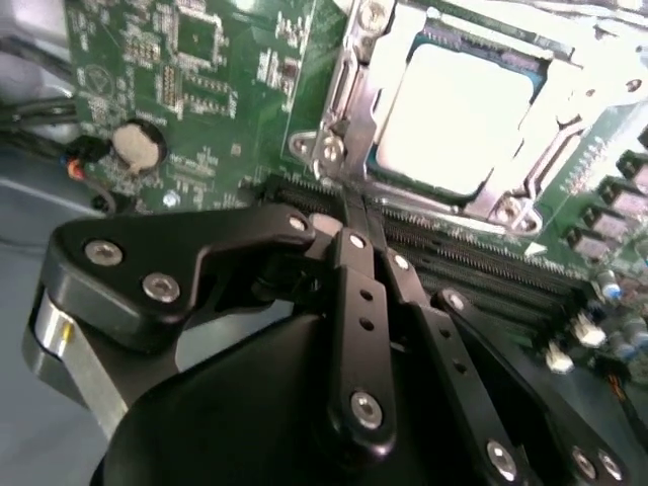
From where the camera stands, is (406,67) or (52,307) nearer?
(52,307)

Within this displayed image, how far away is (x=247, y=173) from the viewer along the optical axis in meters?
0.17

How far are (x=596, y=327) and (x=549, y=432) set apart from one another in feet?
0.33

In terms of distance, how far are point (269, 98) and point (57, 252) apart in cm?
10.0

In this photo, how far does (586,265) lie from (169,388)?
0.17m

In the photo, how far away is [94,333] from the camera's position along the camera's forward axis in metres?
0.07

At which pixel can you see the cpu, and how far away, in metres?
[461, 115], 0.130 metres

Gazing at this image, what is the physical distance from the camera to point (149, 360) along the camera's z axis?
0.230ft

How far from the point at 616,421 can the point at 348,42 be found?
19.3cm

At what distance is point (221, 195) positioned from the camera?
0.18 meters

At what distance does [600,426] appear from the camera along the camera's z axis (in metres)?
0.17

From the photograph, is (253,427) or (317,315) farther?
(317,315)

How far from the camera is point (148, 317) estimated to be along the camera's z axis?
0.07 metres

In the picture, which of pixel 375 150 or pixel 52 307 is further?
pixel 375 150

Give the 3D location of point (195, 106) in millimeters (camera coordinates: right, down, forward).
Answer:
(-49, -52, 156)

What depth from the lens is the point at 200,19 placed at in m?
0.14

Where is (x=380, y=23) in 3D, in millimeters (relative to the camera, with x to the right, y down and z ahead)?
(18, -66, 121)

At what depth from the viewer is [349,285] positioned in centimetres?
9.2
